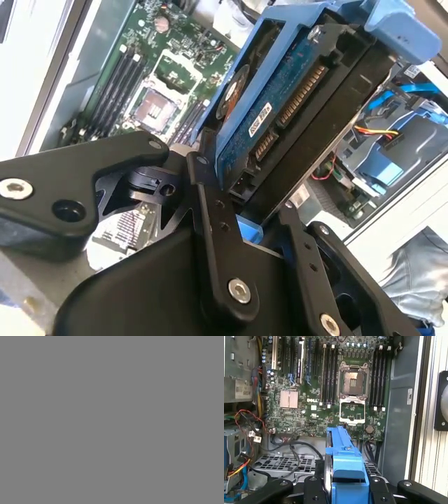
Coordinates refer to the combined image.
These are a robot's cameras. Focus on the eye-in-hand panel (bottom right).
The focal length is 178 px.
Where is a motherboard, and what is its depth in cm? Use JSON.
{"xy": [330, 385], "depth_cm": 44.2}
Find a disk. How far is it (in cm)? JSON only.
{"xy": [346, 469], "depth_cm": 10.1}
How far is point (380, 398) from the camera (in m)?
0.448
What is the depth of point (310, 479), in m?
0.111
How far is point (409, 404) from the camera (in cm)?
33.4
